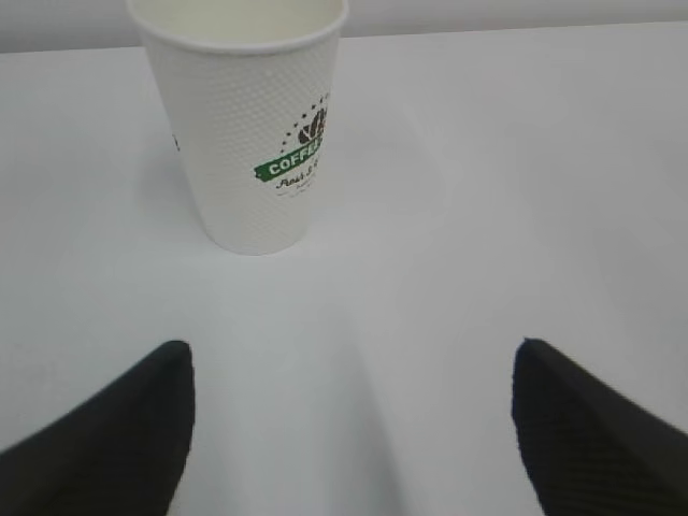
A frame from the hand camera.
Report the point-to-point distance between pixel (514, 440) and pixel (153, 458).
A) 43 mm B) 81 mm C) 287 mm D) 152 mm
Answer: D
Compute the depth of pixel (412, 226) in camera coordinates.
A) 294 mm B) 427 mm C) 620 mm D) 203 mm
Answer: A
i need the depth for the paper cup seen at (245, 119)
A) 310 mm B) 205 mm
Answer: B
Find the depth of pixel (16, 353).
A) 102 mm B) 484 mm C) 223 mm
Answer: C
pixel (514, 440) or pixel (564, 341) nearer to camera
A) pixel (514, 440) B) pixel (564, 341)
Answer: A
